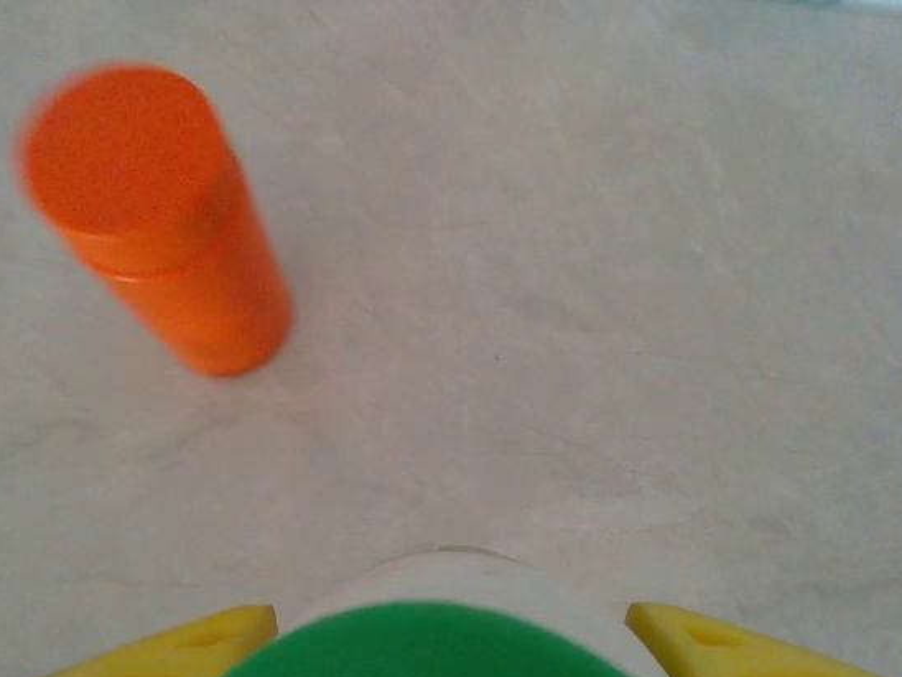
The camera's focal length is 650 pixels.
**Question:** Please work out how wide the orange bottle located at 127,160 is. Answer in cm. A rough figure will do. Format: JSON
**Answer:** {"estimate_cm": 5}

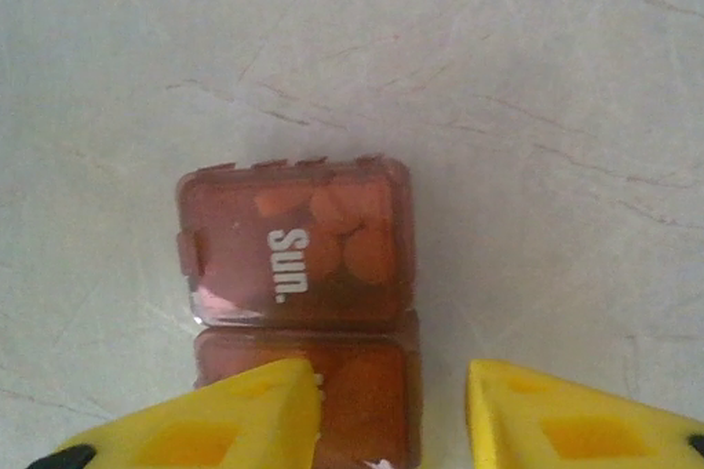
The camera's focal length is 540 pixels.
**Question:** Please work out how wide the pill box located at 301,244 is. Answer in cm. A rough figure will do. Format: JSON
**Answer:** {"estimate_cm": 3}

